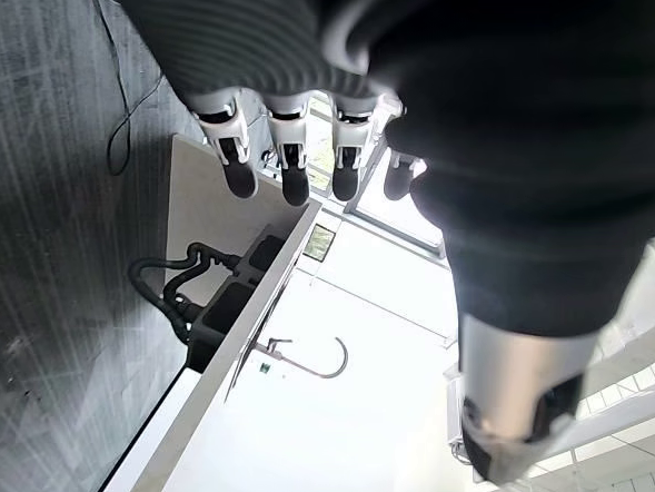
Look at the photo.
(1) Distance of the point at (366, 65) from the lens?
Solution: That's 75 mm.
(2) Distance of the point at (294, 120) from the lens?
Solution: That's 188 mm.
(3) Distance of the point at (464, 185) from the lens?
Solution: That's 66 mm.
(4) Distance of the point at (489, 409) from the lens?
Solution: That's 97 mm.
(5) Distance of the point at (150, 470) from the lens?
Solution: That's 652 mm.
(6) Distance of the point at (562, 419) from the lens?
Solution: That's 132 mm.
